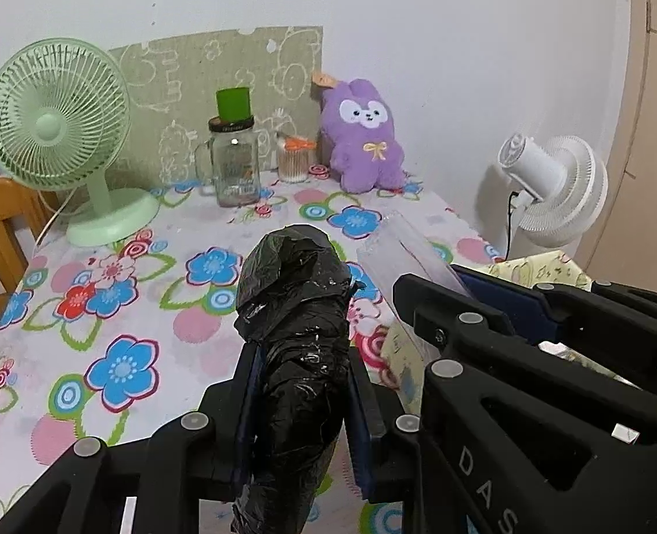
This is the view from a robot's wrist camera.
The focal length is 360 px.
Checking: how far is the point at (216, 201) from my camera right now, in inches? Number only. 22.6
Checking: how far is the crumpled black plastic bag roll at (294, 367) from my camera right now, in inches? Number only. 3.5
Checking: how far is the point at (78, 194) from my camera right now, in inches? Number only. 22.3
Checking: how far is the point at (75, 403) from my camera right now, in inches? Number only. 10.2
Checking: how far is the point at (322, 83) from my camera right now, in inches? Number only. 23.2
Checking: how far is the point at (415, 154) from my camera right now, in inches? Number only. 30.1
